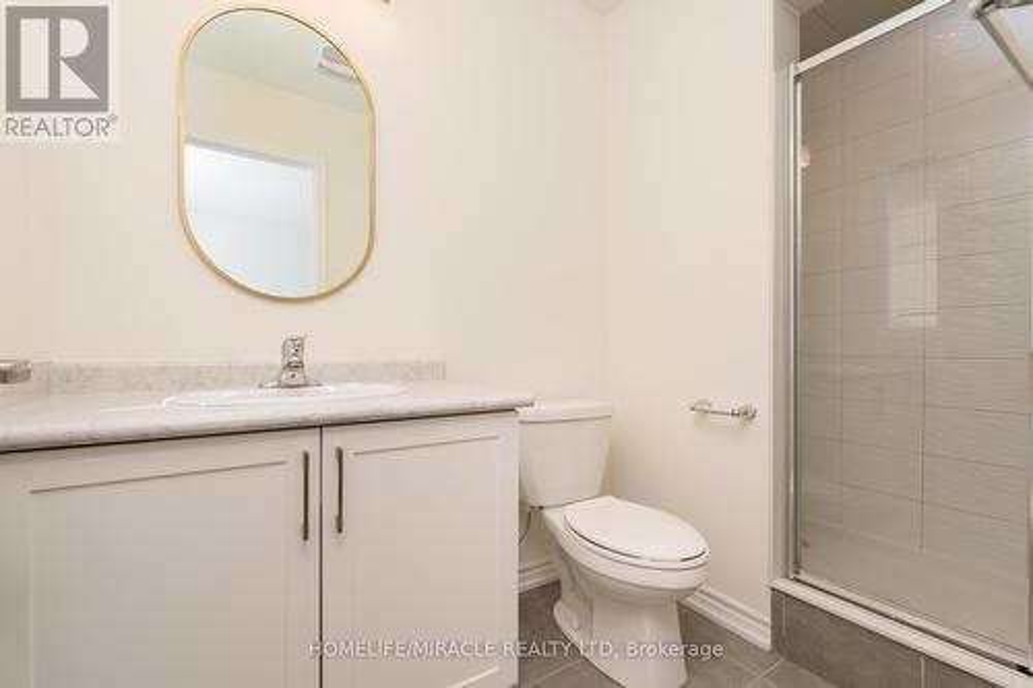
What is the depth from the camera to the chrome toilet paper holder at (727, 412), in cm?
156.2
